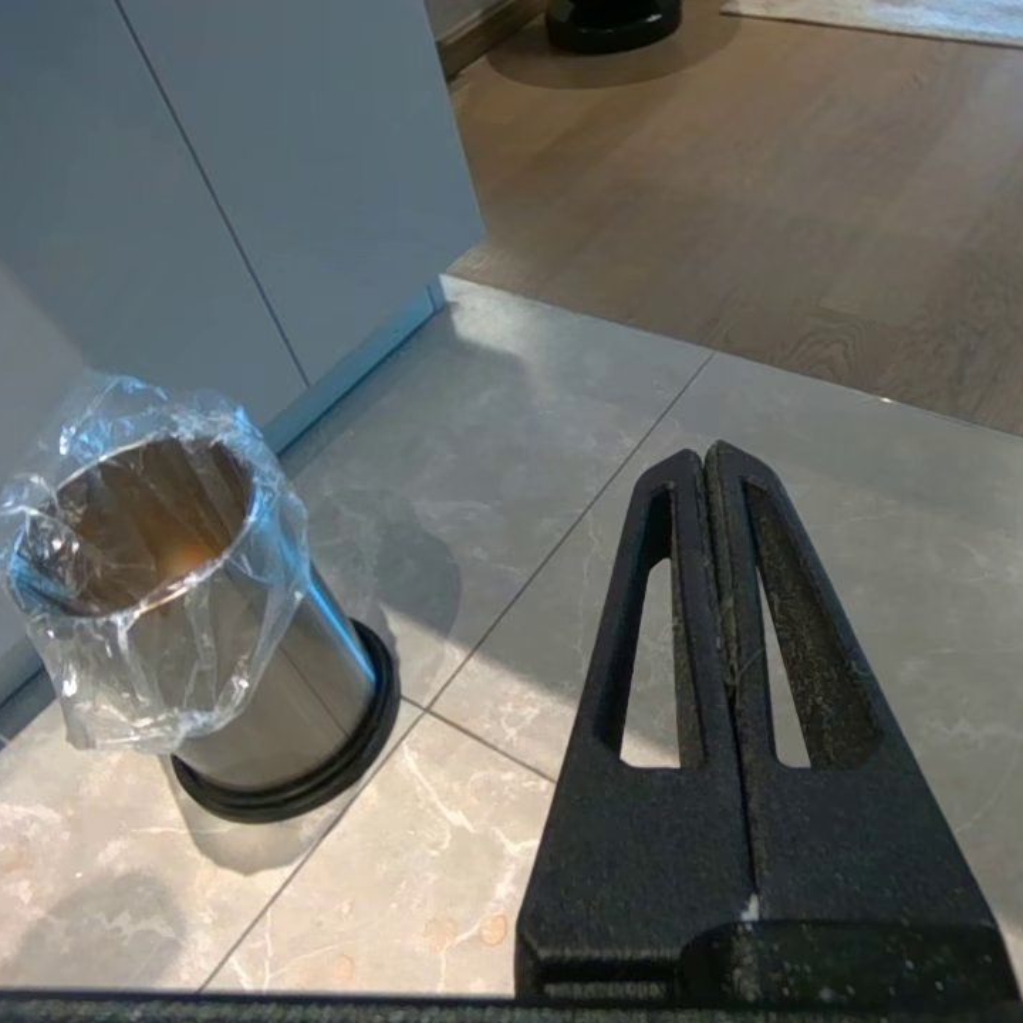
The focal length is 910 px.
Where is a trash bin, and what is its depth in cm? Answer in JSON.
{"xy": [213, 665], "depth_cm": 64.8}
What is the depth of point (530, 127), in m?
1.581
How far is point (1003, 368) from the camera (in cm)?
107.0
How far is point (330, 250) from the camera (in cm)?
100.2
